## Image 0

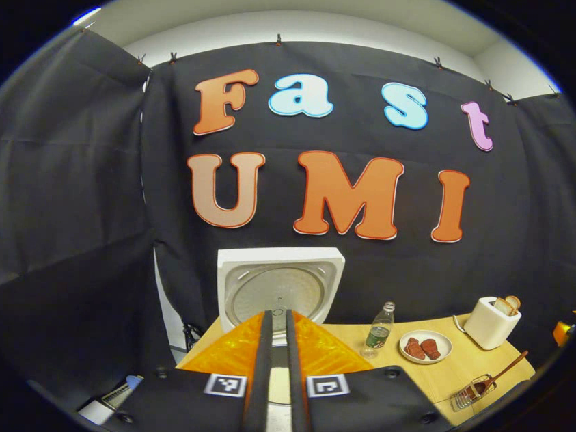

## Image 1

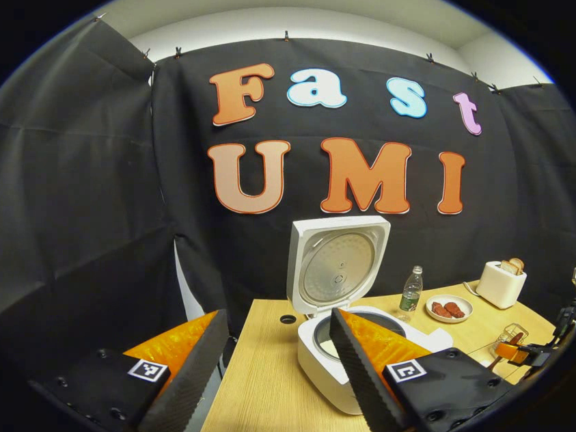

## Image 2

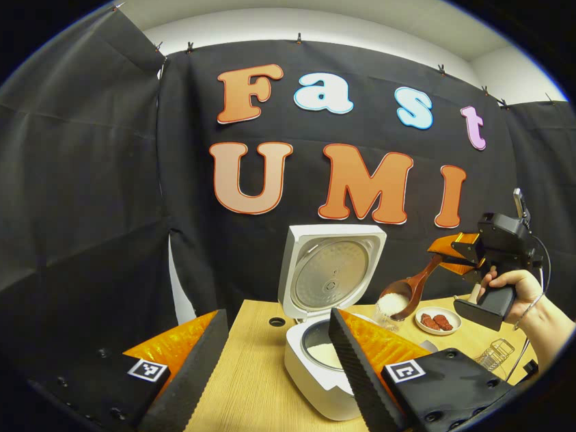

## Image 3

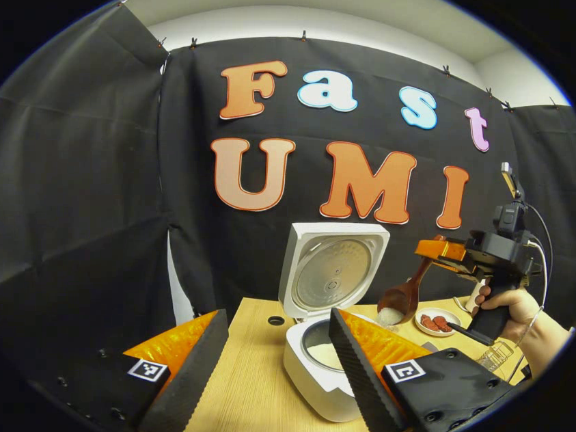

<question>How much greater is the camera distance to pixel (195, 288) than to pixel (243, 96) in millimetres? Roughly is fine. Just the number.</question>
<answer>186</answer>
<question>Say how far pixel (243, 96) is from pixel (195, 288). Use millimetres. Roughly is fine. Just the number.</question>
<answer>1008</answer>
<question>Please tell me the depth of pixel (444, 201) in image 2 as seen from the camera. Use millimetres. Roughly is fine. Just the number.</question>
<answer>764</answer>
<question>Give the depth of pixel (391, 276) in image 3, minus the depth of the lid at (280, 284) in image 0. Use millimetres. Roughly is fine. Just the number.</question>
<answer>439</answer>
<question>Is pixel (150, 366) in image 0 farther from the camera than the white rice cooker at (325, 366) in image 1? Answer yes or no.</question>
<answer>yes</answer>
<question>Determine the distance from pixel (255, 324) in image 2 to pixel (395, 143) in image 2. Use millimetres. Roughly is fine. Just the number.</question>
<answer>925</answer>
